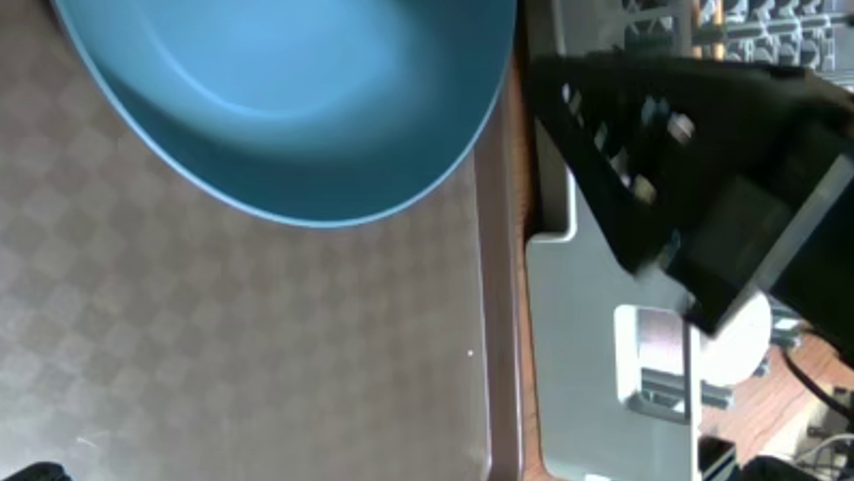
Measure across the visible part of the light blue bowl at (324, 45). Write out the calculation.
Physical size ~ 17.5 cm
Endpoints: (76, 45), (509, 45)
Apparent size = 509 - 76 = 433 px
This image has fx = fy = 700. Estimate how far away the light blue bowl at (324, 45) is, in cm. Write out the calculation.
Depth = focal length * physical size / apparent size = 700 * 17.5 / 433 = 28.3 cm
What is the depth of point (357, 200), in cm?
26.8
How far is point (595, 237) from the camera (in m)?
0.381
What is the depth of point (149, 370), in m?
0.267
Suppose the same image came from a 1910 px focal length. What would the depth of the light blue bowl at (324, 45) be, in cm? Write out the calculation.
Depth = focal length * physical size / apparent size = 1910 * 17.5 / 433 = 77.2 cm
